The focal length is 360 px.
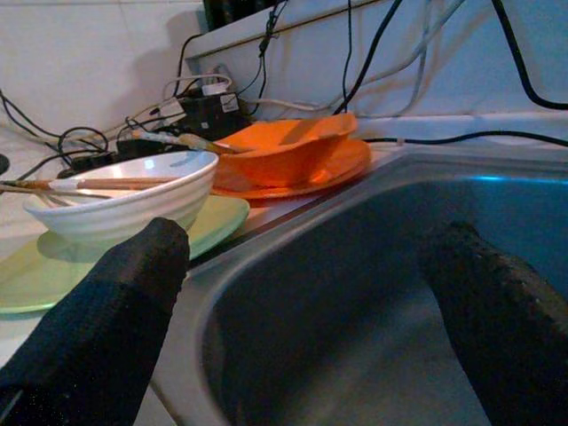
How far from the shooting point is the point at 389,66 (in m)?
0.50

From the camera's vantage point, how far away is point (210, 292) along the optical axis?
9.87 inches

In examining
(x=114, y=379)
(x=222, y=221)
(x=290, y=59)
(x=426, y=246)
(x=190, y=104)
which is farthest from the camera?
(x=190, y=104)

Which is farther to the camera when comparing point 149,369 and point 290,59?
point 290,59

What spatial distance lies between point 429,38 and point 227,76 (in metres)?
0.48

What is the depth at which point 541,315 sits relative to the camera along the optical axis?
6.1 centimetres

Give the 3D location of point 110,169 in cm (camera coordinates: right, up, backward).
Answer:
(-18.2, 3.9, -36.7)

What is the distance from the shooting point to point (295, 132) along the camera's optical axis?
51.4 centimetres

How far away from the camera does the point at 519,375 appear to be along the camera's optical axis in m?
0.06

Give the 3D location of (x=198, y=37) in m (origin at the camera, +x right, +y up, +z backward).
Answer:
(-0.200, 0.389, -0.807)

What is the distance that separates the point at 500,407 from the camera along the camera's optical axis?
6.9cm

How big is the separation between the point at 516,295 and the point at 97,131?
2.902 feet

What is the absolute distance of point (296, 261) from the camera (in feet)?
1.05

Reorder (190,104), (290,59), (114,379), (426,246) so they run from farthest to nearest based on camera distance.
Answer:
1. (190,104)
2. (290,59)
3. (426,246)
4. (114,379)

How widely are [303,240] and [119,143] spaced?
42.6cm

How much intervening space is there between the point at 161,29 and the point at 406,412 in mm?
914

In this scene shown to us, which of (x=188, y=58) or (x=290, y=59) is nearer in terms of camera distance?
(x=290, y=59)

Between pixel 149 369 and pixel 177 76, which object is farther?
pixel 177 76

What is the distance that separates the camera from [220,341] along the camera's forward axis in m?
0.23

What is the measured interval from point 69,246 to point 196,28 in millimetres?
739

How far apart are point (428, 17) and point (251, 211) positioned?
12.67 inches

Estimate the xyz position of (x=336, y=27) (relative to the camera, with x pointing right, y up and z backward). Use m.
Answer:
(0.076, 0.270, -0.531)

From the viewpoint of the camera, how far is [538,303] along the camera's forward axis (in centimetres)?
6.2
